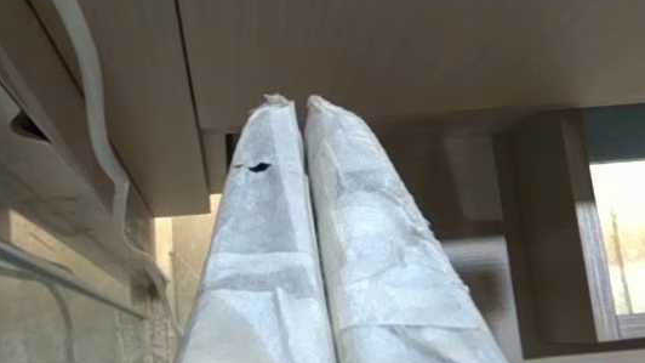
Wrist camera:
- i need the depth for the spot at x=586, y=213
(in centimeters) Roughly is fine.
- 63 centimeters
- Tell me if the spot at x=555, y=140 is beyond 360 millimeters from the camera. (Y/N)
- Y
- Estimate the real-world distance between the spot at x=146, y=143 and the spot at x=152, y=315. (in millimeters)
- 453 millimeters
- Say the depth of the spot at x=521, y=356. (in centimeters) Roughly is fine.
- 73 centimeters
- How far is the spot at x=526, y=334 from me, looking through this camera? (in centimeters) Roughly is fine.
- 73 centimeters
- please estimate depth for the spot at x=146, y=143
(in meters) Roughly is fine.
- 0.48 meters
